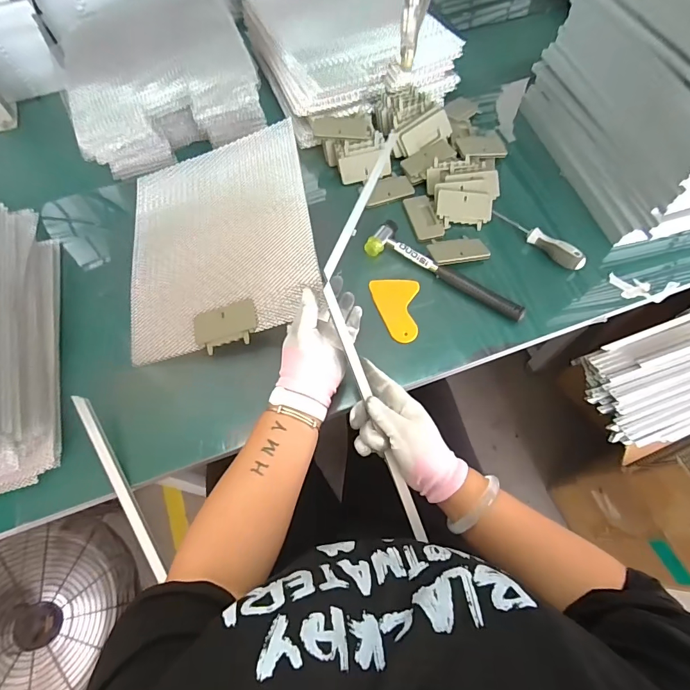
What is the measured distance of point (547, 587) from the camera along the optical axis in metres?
0.39

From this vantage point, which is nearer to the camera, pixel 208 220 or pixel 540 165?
pixel 208 220

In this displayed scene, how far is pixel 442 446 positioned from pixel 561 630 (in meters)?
0.21

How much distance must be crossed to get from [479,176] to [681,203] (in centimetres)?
28.9

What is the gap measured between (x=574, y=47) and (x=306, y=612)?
2.568 feet

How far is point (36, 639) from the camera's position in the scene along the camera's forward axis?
77.7cm

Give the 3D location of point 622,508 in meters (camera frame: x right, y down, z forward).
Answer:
(0.594, 0.350, 0.857)

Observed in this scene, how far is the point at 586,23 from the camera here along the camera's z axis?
21.91 inches

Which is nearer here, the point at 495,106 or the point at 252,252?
the point at 252,252

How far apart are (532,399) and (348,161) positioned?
38.60 inches

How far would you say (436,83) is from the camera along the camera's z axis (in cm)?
70.6

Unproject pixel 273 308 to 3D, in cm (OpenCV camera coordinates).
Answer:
(-9.1, -4.7, 51.2)

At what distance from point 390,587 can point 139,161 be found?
0.74m

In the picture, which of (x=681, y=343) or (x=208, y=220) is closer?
(x=208, y=220)

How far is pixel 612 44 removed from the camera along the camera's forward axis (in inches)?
20.76

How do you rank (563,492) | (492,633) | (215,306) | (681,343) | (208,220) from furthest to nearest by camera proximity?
1. (563,492)
2. (681,343)
3. (208,220)
4. (215,306)
5. (492,633)

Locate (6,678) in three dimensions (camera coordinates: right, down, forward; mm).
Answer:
(-616, 605, 729)

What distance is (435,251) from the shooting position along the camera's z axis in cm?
58.4

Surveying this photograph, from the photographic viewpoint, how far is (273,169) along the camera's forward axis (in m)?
0.58

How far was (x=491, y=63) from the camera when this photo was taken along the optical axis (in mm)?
1108

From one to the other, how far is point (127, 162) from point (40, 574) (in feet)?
2.79

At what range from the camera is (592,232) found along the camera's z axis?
64.6 centimetres

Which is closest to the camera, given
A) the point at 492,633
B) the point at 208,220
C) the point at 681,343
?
the point at 492,633
